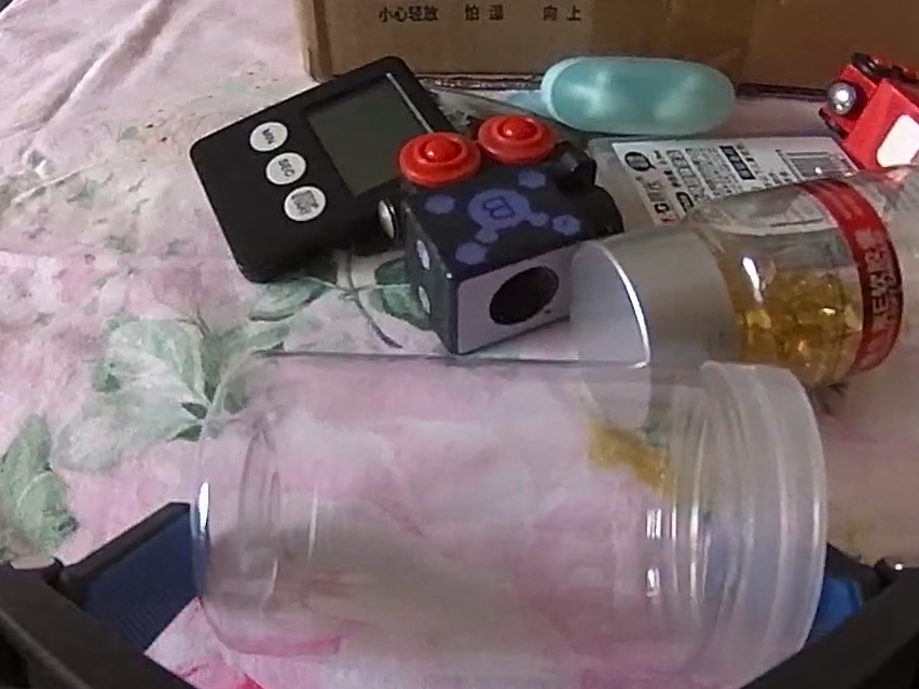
Asked which side of the black timer the red toy car is on, which answer would be the truth, right or left? Right
Which half of the photo, right or left, would you crop off to get rid of the red toy car? Right
Were the photo reflected across its horizontal midline, where would the black timer end up, right or left? Left
